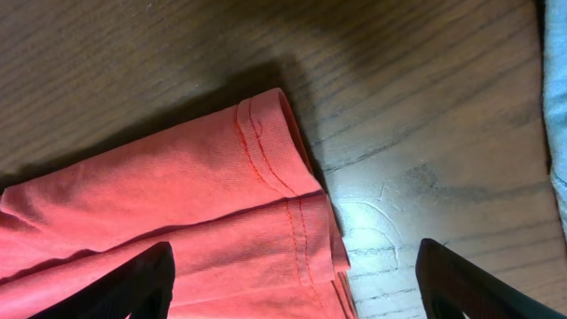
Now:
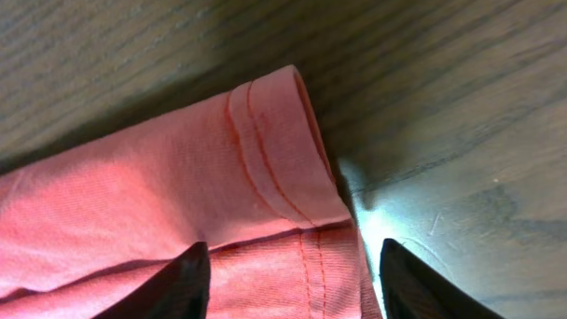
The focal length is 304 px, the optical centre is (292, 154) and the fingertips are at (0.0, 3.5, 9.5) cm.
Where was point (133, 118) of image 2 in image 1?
[165, 123]
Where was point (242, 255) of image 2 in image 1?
[246, 217]
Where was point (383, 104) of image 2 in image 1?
[342, 110]
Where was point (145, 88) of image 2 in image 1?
[172, 101]
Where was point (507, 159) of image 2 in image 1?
[428, 146]
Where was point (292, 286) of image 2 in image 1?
[282, 238]
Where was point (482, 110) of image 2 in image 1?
[409, 112]
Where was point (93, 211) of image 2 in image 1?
[143, 190]
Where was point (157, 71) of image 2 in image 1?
[180, 89]
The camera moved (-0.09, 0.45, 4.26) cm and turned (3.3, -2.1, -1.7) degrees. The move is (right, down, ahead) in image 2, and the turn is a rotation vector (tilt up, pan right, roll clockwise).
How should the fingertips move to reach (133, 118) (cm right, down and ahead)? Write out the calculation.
Match in image 1: (165, 123)
Lens distortion: small
Corrected for the turn = (165, 123) rotated by (-3.3, 2.1, 1.7) degrees = (179, 137)
Disparity in x = 179 − 133 = 46 px
Pixels from centre = 179 − 292 = -113 px
Depth = (focal length × move right − pixels from centre × move ahead) / disparity = (304 × (-0.09) − (-113) × 4.26) / 46 = (-27.36 − (-481.38)) / 46 = 454.02 / 46 = 9.9 cm
Right of the camera = (x − centre x) × depth / focal length = (133 − 292) × 9.9 / 304 = -5.2 cm
Down from the camera = (y − centre y) × depth / focal length = (118 − 154) × 9.9 / 304 = -1.2 cm
From the fingertips = (right, down, depth) − fingertips = (-5.2, -1.2, 9.9) − (0.0, 3.5, 9.5) = (-5.2, -4.7, 0.4) cm
Between the fingers? no
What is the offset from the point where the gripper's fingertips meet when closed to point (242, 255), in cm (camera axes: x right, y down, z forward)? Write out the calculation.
Match in image 1: (246, 217)
Lens distortion: small
Corrected for the turn = (246, 217) rotated by (-3.3, 2.1, 1.7) degrees = (255, 234)
Disparity in y = 234 − 255 = -21 px
Pixels from centre = 234 − 154 = 80 px
Depth = (focal length × move down − pixels from centre × move ahead) / disparity = (304 × 0.45 − 80 × 4.26) / (-21) = (136.8 − 340.8) / (-21) = -204 / (-21) = 9.7 cm
Right of the camera = (x − centre x) × depth / focal length = (242 − 292) × 9.7 / 304 = -1.6 cm
Down from the camera = (y − centre y) × depth / focal length = (255 − 154) × 9.7 / 304 = 3.2 cm
From the fingertips = (right, down, depth) − fingertips = (-1.6, 3.2, 9.7) − (0.0, 3.5, 9.5) = (-1.6, -0.3, 0.2) cm
Between the fingers? yes
